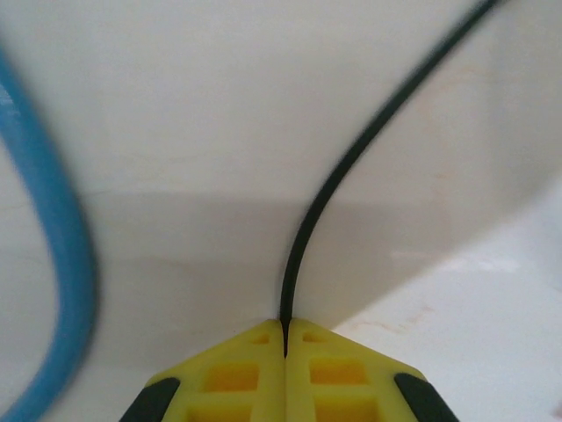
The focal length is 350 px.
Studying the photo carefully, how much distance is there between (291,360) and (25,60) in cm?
8.5

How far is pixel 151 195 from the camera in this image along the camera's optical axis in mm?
83

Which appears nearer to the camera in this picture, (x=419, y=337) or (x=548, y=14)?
(x=548, y=14)

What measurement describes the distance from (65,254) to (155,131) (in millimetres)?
38

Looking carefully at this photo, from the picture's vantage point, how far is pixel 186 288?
0.091m

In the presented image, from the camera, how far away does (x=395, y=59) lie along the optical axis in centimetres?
7.3

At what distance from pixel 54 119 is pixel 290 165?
0.055 metres

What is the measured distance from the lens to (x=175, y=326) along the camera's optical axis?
0.094 m

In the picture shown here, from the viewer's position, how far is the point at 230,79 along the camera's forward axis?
7.5 centimetres

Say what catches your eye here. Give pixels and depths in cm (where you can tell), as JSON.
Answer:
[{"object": "black wire", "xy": [356, 151]}, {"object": "blue-tubed stethoscope", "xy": [66, 245], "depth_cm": 8.3}]

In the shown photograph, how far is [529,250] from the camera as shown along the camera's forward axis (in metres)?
0.085

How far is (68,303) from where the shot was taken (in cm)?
8.8

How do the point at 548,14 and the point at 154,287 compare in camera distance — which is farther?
the point at 154,287

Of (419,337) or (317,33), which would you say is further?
(419,337)

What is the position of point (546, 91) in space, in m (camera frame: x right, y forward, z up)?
(0.058, 0.074, 0.026)

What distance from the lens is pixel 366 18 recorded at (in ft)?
0.232

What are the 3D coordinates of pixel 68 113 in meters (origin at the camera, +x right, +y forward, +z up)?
(-0.048, 0.078, 0.022)

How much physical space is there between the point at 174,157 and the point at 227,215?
18 mm
